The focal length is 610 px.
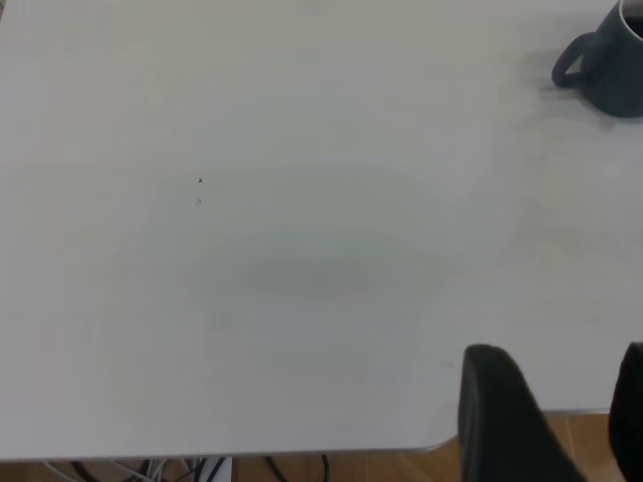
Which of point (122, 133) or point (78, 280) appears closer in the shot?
point (78, 280)

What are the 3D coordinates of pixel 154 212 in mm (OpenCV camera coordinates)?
(-149, -31, 528)

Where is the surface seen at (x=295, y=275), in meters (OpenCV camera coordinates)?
(-0.027, 0.022, 0.502)

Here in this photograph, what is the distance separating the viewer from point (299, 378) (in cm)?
46.6

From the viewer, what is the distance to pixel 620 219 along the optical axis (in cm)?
52.4

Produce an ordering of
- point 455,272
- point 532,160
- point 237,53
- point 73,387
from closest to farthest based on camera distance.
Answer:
point 73,387 < point 455,272 < point 532,160 < point 237,53

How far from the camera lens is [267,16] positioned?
24.60 inches

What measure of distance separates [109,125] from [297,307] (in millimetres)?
251

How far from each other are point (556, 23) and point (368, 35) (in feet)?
0.616

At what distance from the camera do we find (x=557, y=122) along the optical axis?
1.863 feet

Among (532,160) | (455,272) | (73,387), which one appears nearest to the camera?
(73,387)

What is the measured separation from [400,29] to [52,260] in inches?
15.37

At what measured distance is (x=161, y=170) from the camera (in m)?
0.546

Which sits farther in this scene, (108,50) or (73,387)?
(108,50)

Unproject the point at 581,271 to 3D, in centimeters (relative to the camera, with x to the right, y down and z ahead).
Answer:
(20.5, 1.9, 50.3)

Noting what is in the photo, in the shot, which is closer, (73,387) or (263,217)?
(73,387)

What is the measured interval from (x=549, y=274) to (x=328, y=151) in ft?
0.710

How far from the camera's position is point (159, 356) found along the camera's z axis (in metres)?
0.474

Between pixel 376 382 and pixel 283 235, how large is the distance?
144 mm

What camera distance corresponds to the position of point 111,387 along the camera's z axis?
46.4 centimetres

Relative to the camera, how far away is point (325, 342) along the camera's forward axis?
478 millimetres

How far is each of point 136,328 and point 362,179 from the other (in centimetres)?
22.7

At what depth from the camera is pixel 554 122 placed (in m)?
0.568
